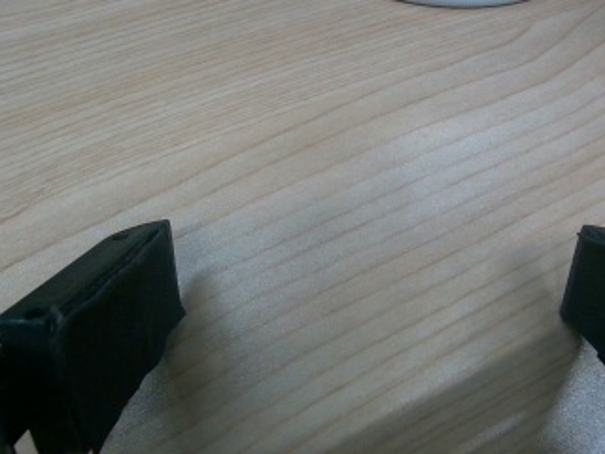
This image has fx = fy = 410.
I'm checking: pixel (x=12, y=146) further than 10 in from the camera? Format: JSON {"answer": false}
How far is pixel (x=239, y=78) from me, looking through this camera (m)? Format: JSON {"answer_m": 0.128}
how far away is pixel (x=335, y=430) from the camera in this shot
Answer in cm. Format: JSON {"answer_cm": 8.6}
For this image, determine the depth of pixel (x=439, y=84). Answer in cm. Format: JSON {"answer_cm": 12.2}
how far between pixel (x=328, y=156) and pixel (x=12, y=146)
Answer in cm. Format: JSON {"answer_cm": 9.0}
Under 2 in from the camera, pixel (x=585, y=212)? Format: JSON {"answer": false}
